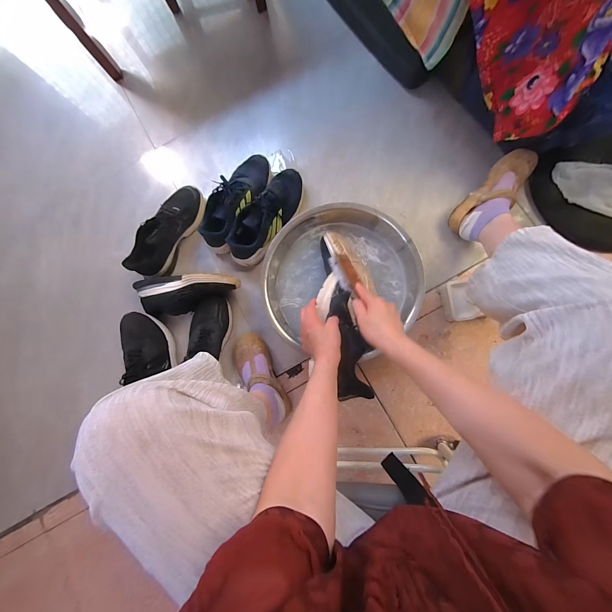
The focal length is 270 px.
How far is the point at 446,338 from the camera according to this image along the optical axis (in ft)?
2.392

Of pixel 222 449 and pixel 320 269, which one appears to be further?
pixel 320 269

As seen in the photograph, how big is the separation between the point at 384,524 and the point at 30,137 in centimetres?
145.7

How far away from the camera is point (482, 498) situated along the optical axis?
34.4 centimetres

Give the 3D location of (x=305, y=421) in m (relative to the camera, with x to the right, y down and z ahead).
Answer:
(-0.001, 0.162, 0.381)

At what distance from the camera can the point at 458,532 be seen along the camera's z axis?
23.0 centimetres

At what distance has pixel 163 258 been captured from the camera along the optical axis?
2.490ft

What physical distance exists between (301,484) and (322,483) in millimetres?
24

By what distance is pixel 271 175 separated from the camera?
0.786 meters

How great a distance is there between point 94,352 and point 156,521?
0.755 m

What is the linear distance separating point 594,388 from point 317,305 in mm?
405

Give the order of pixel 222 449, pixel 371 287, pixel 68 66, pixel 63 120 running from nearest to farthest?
pixel 222 449 < pixel 371 287 < pixel 63 120 < pixel 68 66

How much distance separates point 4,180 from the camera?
902 mm

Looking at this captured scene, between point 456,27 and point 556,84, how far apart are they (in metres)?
0.226

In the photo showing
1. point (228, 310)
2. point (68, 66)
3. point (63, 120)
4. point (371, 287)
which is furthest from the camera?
point (68, 66)

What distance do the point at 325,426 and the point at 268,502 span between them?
110 mm

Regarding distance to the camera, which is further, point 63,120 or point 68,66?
point 68,66

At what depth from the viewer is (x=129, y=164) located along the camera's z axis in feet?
2.907

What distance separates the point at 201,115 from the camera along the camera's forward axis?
85.6 cm

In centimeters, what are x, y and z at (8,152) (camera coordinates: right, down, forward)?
(-100.7, -52.0, 92.1)

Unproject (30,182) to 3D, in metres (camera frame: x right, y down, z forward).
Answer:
(-0.909, -0.406, 0.898)

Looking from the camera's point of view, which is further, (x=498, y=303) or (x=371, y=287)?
(x=371, y=287)

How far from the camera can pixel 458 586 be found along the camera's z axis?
224mm
